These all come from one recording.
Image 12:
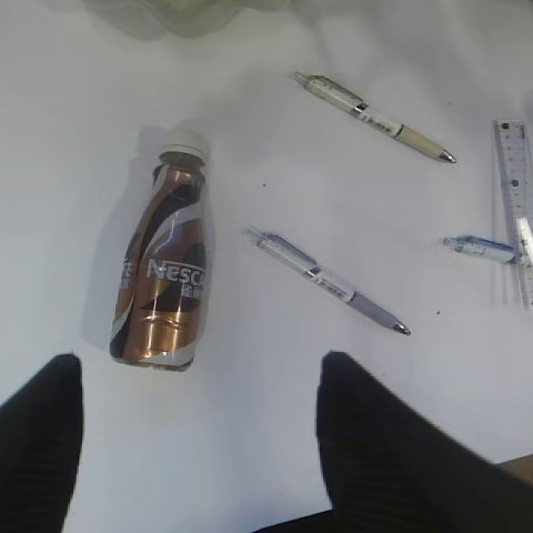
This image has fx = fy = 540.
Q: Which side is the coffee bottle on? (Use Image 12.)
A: left
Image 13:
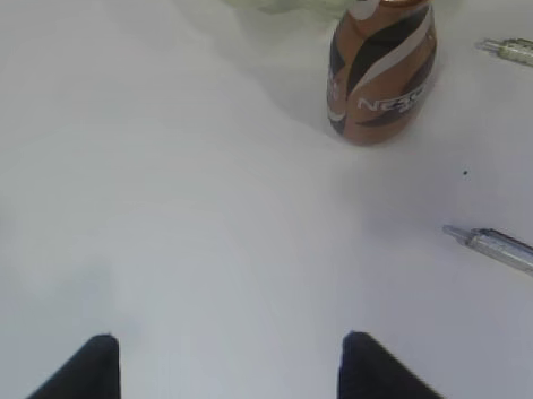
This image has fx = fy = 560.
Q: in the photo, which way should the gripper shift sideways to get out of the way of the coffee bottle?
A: left
